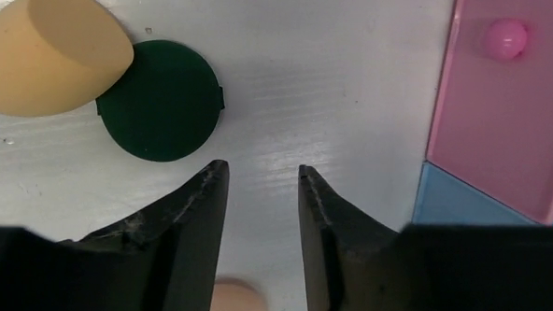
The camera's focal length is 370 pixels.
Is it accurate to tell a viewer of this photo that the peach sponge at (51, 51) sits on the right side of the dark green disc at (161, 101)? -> no
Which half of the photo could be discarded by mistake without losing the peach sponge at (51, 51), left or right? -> right
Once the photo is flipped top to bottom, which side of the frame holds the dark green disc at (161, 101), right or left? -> left
